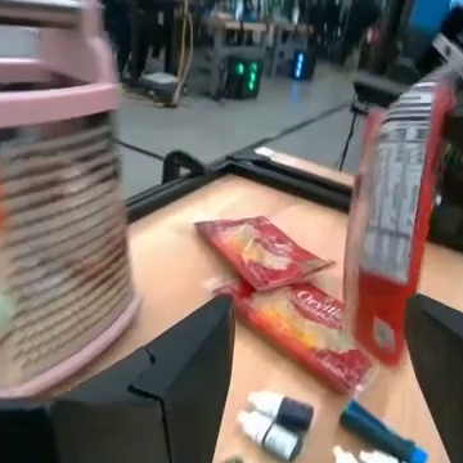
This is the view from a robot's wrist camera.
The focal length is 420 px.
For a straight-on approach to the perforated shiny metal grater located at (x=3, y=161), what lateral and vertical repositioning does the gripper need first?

The move is 15.6 cm left and 1.8 cm up.

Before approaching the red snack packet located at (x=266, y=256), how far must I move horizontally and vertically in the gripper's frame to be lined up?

The alignment correction needed for the red snack packet located at (x=266, y=256) in the end effector's frame is 2.6 cm left and 12.5 cm down.

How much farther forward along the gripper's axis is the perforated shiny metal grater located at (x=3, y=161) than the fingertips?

That'd be 12.0 cm.

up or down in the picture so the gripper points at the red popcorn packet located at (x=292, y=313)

Go down to aim at the red popcorn packet located at (x=292, y=313).

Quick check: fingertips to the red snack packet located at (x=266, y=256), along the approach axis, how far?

Something like 33.4 cm.

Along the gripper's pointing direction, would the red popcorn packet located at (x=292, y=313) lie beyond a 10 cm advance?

Yes

